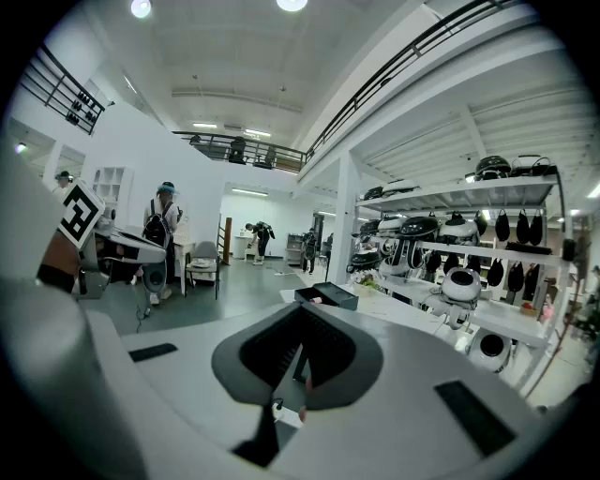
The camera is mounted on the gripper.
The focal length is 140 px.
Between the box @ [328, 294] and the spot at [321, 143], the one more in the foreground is the box @ [328, 294].
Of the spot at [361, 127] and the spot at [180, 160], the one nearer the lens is the spot at [361, 127].
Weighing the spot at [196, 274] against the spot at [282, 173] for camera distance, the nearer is the spot at [196, 274].
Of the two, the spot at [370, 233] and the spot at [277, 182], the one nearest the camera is the spot at [370, 233].
